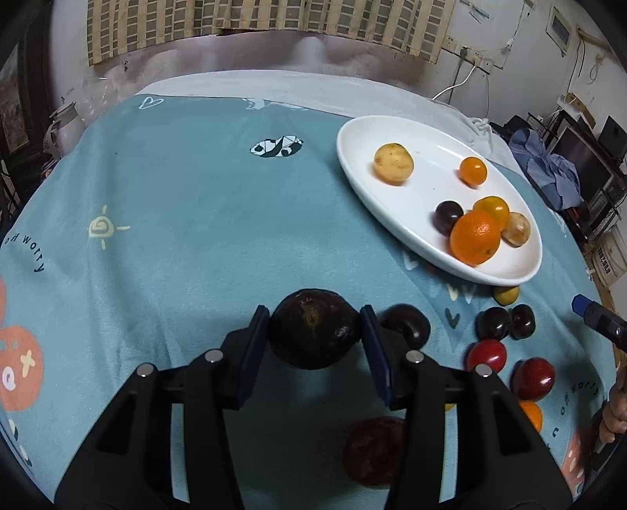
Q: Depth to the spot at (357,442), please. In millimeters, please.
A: 85
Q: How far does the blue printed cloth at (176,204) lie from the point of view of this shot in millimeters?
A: 173
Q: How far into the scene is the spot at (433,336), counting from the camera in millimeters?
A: 141
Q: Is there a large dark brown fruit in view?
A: yes
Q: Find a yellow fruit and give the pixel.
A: (393,164)
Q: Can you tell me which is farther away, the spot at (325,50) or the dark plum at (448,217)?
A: spot at (325,50)
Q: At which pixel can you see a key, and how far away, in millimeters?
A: not visible
